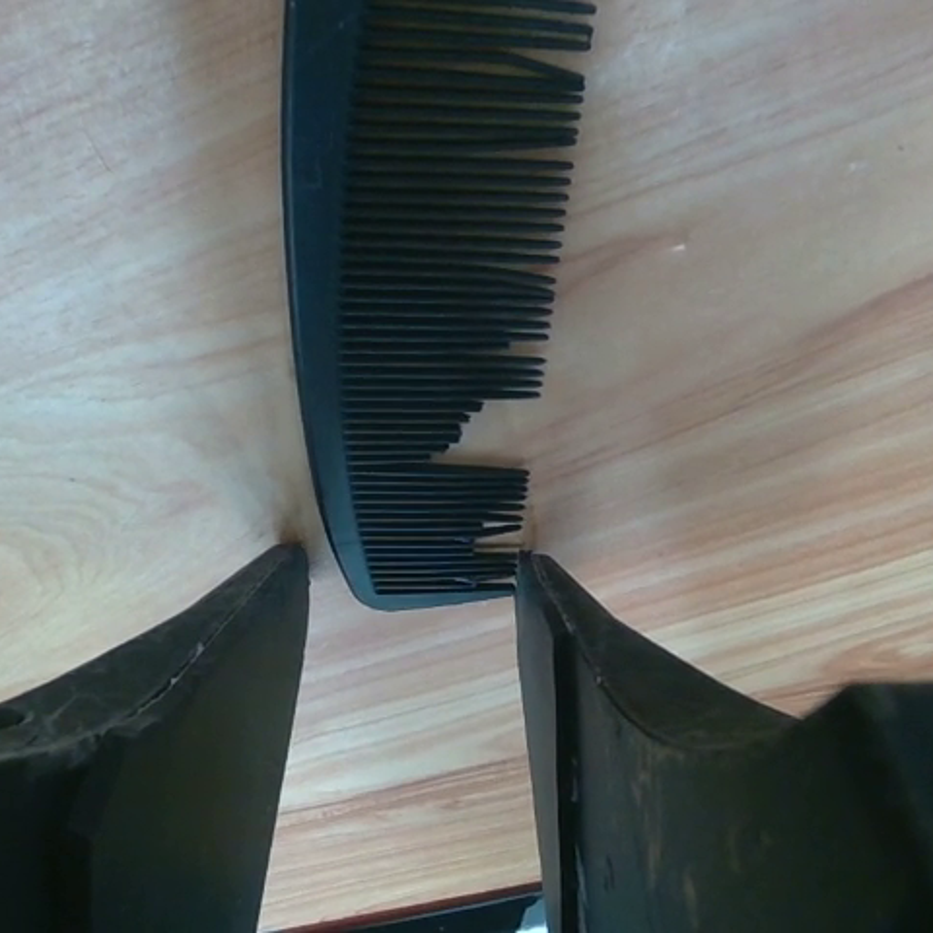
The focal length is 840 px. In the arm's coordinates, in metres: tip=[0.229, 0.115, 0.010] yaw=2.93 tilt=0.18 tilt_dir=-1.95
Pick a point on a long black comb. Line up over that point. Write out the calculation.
Long black comb: pixel (428, 111)
Going straight down, the gripper lands at: (407, 562)
Offset right in the picture ≈ 0.006 m
Offset up in the picture ≈ 0.079 m
Picture right, in the arm's axes = (cos(yaw), sin(yaw)) = (cos(2.93), sin(2.93)) = (-0.978, 0.210)
Picture up, in the arm's axes = (-sin(yaw), cos(yaw)) = (-0.210, -0.978)
Move = offset right * picture right + offset up * picture up = 0.006 * (-0.978, 0.210) + 0.079 * (-0.210, -0.978) = (-0.022, -0.076) m
Target = tip + move = (0.229, 0.115) + (-0.022, -0.076) = (0.207, 0.039) m
Length of the move = sqrt((-0.022)^2 + (-0.076)^2) = 0.079 m
Lined up before moving (within 0.02 m)? 0.079 >= 0.02, so no
